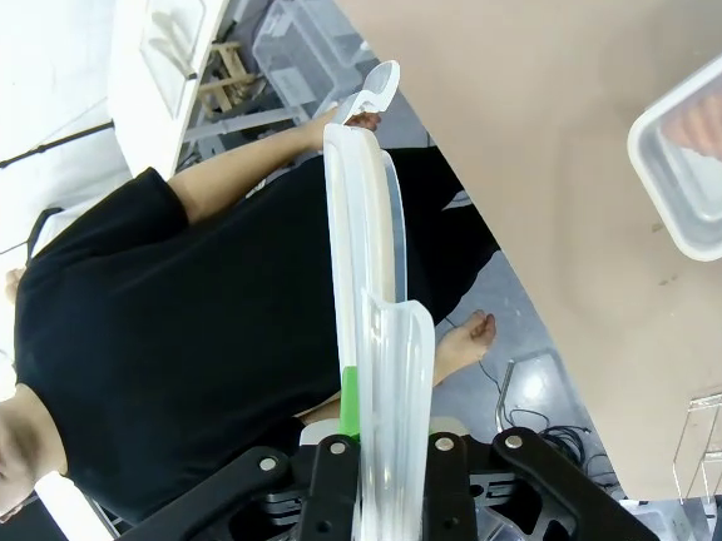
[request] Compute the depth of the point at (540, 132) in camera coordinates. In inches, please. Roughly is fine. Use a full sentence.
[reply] The point at (540, 132) appears at a camera distance of 17in.
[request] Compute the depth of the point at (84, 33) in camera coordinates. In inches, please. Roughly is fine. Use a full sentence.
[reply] The point at (84, 33) appears at a camera distance of 56in.
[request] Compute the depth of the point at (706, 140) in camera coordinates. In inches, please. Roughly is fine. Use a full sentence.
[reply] The point at (706, 140) appears at a camera distance of 11in.
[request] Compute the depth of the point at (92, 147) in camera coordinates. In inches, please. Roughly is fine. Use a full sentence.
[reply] The point at (92, 147) appears at a camera distance of 83in.
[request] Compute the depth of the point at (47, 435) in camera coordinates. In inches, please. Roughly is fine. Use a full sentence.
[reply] The point at (47, 435) appears at a camera distance of 17in.
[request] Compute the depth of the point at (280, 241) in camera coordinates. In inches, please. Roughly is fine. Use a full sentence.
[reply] The point at (280, 241) appears at a camera distance of 22in.
